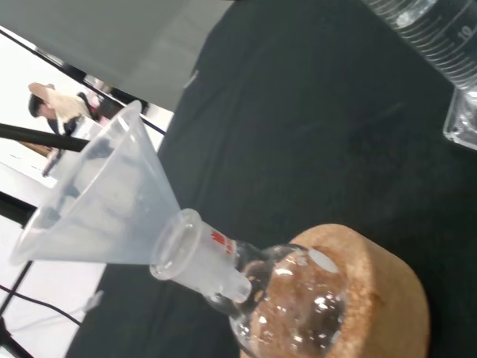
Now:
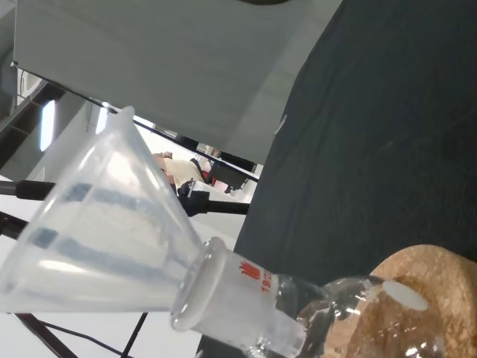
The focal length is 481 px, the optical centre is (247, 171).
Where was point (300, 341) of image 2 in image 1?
[247, 290]
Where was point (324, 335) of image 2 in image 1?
[264, 287]
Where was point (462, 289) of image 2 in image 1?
[364, 260]
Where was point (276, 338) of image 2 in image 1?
[231, 288]
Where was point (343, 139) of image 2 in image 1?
[261, 113]
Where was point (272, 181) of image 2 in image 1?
[183, 135]
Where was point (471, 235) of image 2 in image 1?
[365, 216]
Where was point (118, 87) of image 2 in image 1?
[7, 5]
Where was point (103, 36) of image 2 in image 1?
out of view
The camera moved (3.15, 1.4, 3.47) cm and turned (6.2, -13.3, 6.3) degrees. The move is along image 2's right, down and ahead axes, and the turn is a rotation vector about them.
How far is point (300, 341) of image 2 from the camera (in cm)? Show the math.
Same point in image 1: (247, 290)
Lens distortion: small
With the camera's turn undone = (247, 290) rotated by (-6.2, 13.3, -6.3) degrees = (380, 345)
Parallax in x = 380 - 300 = 80 px
Pixels from centre = 380 - 247 = 133 px
Depth = (focal length × move right - pixels from centre × move ahead) / parallax = (481 × 3.15 - 133 × 3.47) / 80 = (1515.15 - 461.51) / 80 = 1053.64 / 80 = 13.2 cm
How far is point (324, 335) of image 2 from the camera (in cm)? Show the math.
Same point in image 1: (264, 287)
Lens distortion: small
With the camera's turn undone = (264, 287) rotated by (-6.2, 13.3, -6.3) degrees = (398, 341)
Parallax in x = 398 - 324 = 74 px
Pixels from centre = 398 - 247 = 151 px
Depth = (focal length × move right - pixels from centre × move ahead) / parallax = (481 × 3.15 - 151 × 3.47) / 74 = (1515.15 - 523.97) / 74 = 991.18 / 74 = 13.4 cm
